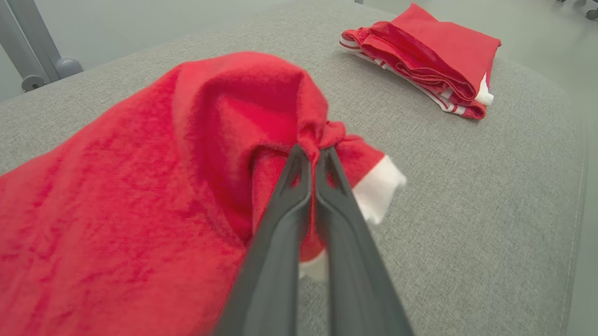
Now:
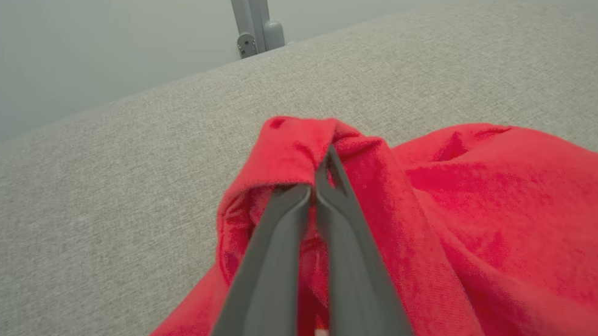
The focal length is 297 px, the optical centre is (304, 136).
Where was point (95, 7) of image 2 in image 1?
out of view
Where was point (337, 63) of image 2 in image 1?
[77, 97]
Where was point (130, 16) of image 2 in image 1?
out of view
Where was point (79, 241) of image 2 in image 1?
out of view
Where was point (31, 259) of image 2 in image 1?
out of view
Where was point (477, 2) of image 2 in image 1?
[240, 24]
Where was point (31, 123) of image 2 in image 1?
out of view
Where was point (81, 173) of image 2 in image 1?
out of view
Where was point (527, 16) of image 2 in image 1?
[277, 32]
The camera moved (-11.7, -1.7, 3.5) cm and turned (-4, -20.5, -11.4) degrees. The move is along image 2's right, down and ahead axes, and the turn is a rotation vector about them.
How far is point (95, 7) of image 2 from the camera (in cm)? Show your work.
Match in image 1: out of view, so can't triangulate
Estimated depth ≈ 43.7 cm
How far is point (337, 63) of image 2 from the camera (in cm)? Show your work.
Match in image 1: (77, 97)
Lens distortion: too large to triangulate
Estimated depth ≈ 26.7 cm
